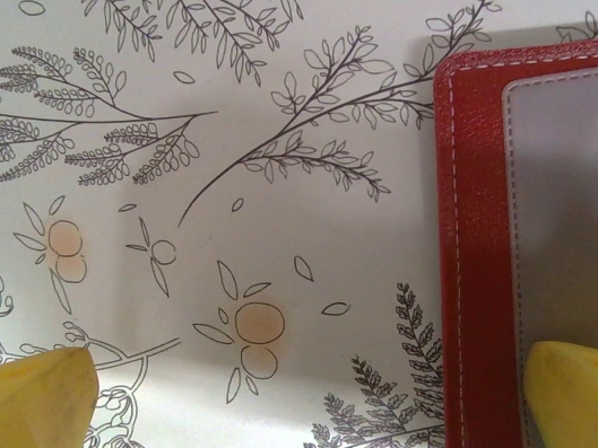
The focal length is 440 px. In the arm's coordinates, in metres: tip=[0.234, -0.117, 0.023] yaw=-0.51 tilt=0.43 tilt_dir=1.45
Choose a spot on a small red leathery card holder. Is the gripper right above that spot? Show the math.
Small red leathery card holder: pixel (551, 130)
Where the gripper would land: (321, 343)
Offset right in the image ≈ 0.048 m
Offset up in the image ≈ 0.049 m
Image right, in the arm's axes = (cos(yaw), sin(yaw)) = (cos(-0.51), sin(-0.51)) = (0.873, -0.488)
Image up, in the arm's axes = (-sin(yaw), cos(yaw)) = (0.488, 0.873)
Move = offset right × image right + offset up × image up = 0.048 × (0.873, -0.488) + 0.049 × (0.488, 0.873) = (0.066, 0.019) m
Goal = tip + move = (0.234, -0.117) + (0.066, 0.019) = (0.300, -0.098) m
Length of the move = √(0.066² + 0.019²) = 0.069 m
Lined up (within 0.02 m)? 0.069 ≥ 0.02, so no
